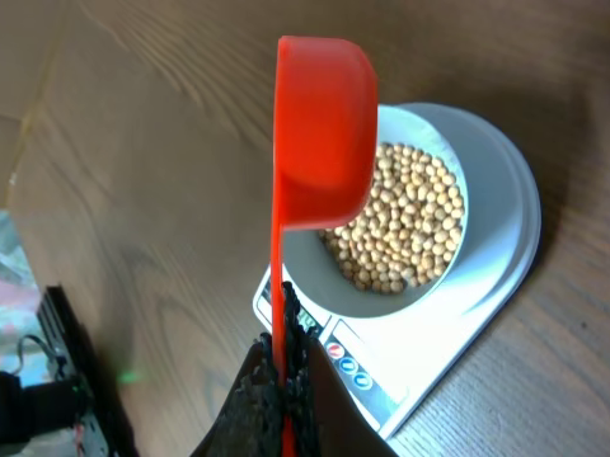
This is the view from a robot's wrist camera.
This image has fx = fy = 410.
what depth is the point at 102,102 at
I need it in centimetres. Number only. 61.2
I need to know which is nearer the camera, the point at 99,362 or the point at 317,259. point at 317,259
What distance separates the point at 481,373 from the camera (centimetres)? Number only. 26.6
